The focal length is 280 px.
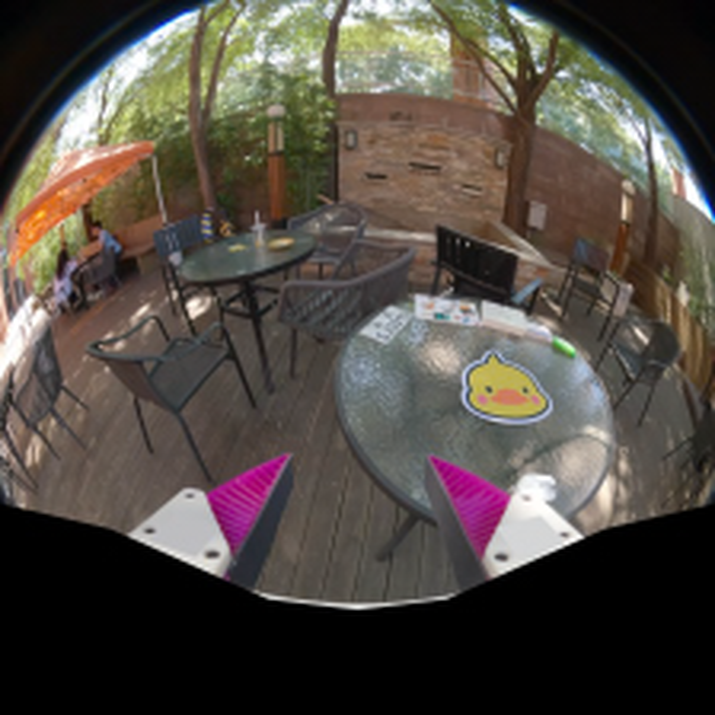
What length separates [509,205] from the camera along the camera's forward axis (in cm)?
337.6

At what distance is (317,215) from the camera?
87.20 inches

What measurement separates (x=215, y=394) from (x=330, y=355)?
0.766 metres

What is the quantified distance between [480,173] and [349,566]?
4669 mm

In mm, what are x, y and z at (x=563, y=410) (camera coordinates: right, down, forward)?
(504, 131, 537)

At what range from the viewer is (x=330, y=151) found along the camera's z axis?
3.233 m

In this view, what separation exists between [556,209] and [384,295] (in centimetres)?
456.6

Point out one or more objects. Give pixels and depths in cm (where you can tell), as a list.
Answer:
- brown wooden plank deck [193, 432]
- orange parasol [78, 193]
- yellow duck-shaped flat mat [502, 397]: 57.4 cm
- reddish brick wall [410, 154]: 325.8 cm
- round glass-topped metal table [416, 410]

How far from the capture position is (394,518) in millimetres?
1009

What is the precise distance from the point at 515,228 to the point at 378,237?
8.768 feet

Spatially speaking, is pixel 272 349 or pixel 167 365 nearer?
pixel 167 365

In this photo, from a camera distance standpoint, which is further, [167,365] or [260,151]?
[260,151]

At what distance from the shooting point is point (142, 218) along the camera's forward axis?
359.3 centimetres

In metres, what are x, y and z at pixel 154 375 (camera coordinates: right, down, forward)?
(-0.976, 0.089, 1.076)

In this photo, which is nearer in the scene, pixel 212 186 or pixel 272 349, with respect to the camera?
pixel 272 349

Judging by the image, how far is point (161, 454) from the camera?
44.76 inches

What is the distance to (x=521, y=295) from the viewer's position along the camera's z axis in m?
1.242

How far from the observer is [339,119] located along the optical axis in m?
2.999
